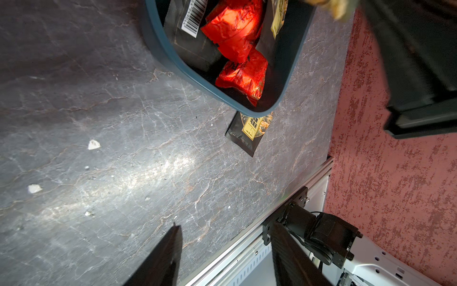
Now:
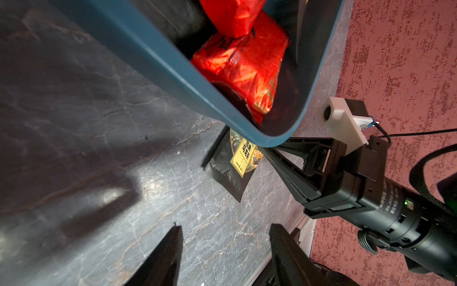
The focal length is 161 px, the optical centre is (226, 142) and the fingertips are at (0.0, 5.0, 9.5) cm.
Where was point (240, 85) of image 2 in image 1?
[243, 86]
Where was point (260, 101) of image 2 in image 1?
[254, 93]
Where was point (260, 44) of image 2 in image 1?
[252, 63]
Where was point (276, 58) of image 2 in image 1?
[262, 69]
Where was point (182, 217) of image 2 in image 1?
[215, 162]
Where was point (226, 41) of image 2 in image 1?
[235, 65]
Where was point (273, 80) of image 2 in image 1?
[261, 81]
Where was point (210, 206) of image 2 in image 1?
[231, 158]
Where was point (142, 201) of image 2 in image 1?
[196, 150]
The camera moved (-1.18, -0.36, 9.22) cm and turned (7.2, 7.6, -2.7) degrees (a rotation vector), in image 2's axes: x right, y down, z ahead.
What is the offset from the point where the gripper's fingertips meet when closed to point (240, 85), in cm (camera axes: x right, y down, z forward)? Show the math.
Same point in image 1: (243, 86)
Lens distortion: small, but non-square pixels can throw off triangulation
Depth by eye ≈ 9.1 cm
Right of the camera ≈ 0.8 cm
Down from the camera ≈ -3.0 cm
From the fingertips = (right, down, depth) − fingertips = (0.8, -3.0, 9.1) − (0.0, 5.0, 9.5) = (0.8, -8.0, -0.4) cm
Would the fingertips close on that exact spot? no
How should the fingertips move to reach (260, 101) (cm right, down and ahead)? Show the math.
Same point in image 1: (254, 93)
Lens distortion: small
Without the rotation = (254, 93) rotated by (-7.2, -7.6, 2.7) degrees = (234, 116)
Parallax in x = 234 − 260 = -26 px
Pixels from centre = 234 − 226 = 8 px
Depth = (focal length × move right − pixels from centre × move ahead) / parallax = (161 × (-1.18) − 8 × 9.22) / (-26) = (-189.98 − 73.76) / (-26) = -263.74 / (-26) = 10.1 cm
Right of the camera ≈ 2.2 cm
Down from the camera ≈ -2.4 cm
From the fingertips = (right, down, depth) − fingertips = (2.2, -2.4, 10.1) − (0.0, 5.0, 9.5) = (2.2, -7.4, 0.6) cm
Would the fingertips close on that exact spot? no
